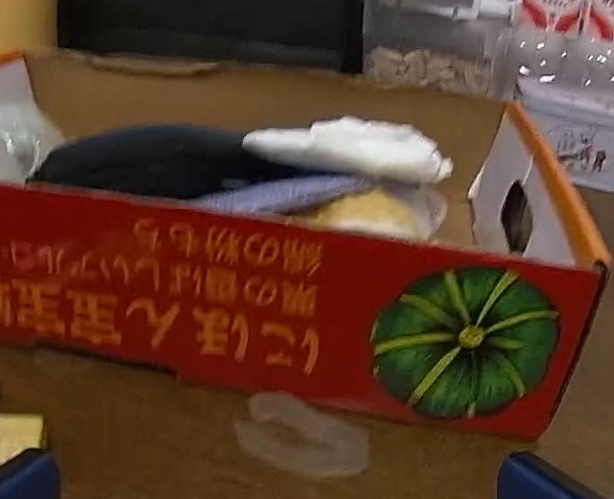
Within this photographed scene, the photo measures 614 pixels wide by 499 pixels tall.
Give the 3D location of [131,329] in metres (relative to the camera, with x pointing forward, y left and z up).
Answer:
(0.225, 0.060, -0.027)

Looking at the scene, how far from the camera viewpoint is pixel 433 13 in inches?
18.97

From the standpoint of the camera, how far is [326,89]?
1.328 ft

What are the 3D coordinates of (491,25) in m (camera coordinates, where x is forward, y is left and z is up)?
(0.473, -0.138, 0.168)

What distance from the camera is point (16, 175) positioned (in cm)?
28.1

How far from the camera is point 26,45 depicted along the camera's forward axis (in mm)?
481

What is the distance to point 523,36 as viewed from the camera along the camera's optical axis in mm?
544

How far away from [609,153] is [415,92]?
0.629 ft

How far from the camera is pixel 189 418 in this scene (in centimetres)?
21.8

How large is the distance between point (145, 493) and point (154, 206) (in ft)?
0.283

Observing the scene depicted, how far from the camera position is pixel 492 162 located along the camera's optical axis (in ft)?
1.274

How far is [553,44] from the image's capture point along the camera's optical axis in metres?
0.540

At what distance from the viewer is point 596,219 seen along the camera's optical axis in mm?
438

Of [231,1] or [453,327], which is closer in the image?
[453,327]

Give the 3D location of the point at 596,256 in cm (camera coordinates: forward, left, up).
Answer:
(19.8, -9.0, -0.1)

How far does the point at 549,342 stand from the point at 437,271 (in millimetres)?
44

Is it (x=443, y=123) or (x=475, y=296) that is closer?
(x=475, y=296)

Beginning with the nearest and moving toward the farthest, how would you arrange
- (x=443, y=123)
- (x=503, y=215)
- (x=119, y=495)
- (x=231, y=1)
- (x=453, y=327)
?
(x=119, y=495) < (x=453, y=327) < (x=503, y=215) < (x=443, y=123) < (x=231, y=1)

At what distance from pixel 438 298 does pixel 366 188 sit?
0.191 feet

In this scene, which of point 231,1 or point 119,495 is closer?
point 119,495

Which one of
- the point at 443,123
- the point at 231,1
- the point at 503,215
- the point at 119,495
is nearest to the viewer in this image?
the point at 119,495

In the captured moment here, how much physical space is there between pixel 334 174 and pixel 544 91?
0.324 m
